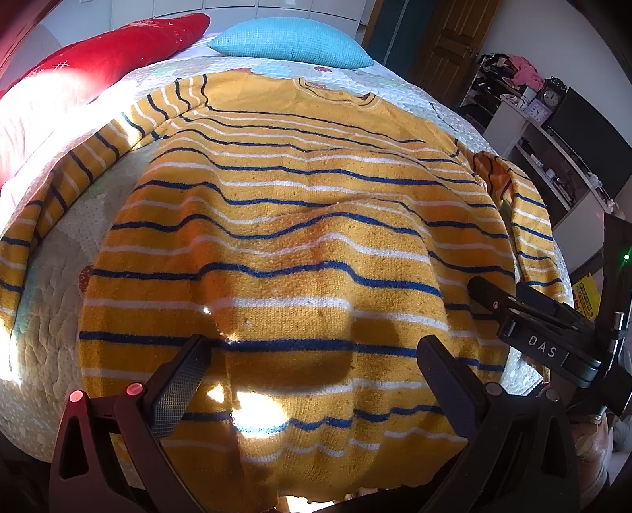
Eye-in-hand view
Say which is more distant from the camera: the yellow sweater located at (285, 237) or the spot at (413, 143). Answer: The spot at (413, 143)
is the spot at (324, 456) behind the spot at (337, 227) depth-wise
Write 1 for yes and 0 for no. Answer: 0
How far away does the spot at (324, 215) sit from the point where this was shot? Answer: 152 mm
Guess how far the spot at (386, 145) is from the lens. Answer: 276 mm
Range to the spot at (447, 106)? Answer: 1935 mm
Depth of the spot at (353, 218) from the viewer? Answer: 152 mm
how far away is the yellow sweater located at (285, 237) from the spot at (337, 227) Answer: 33 mm
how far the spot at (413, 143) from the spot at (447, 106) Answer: 2501 mm
